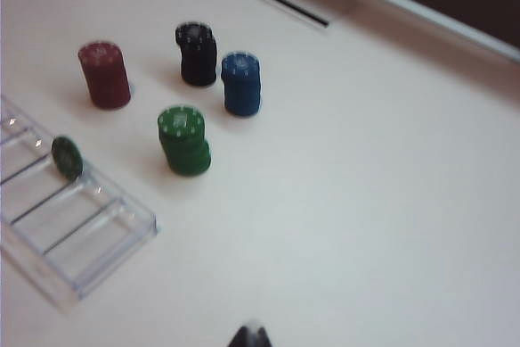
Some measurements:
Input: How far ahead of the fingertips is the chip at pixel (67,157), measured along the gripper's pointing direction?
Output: 0.233 m
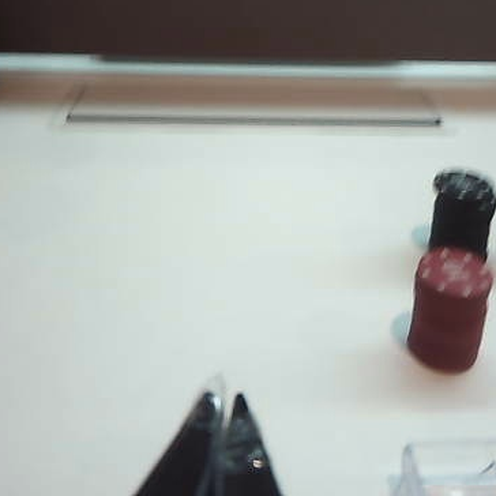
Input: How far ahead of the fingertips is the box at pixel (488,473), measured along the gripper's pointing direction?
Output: 0.119 m
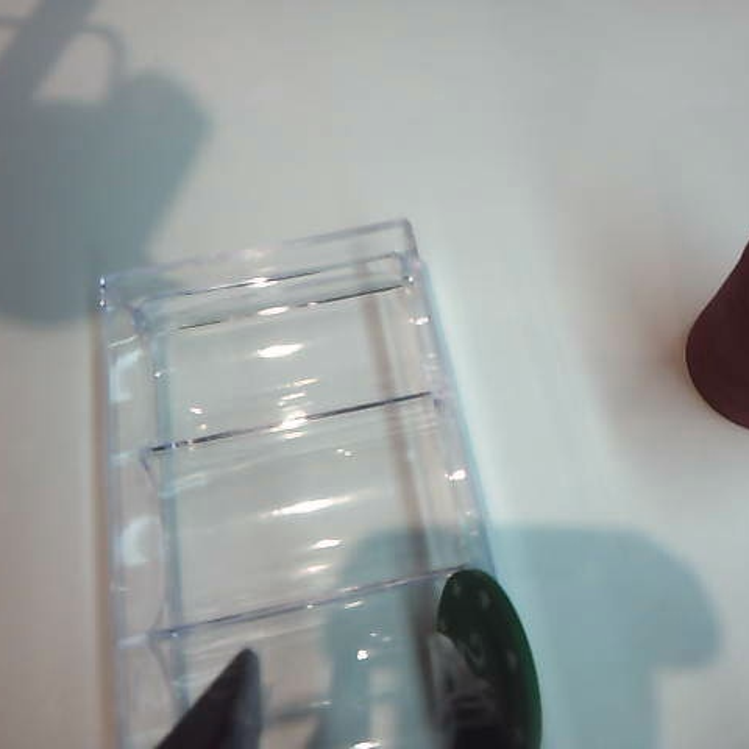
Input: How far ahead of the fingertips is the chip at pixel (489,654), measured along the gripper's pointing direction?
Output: 0.022 m
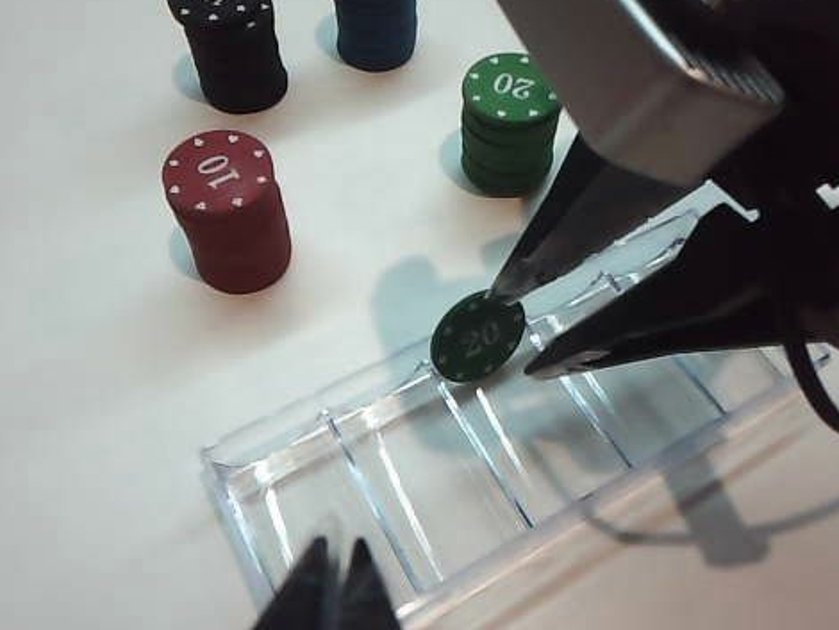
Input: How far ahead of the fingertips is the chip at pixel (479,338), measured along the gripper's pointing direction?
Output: 0.170 m
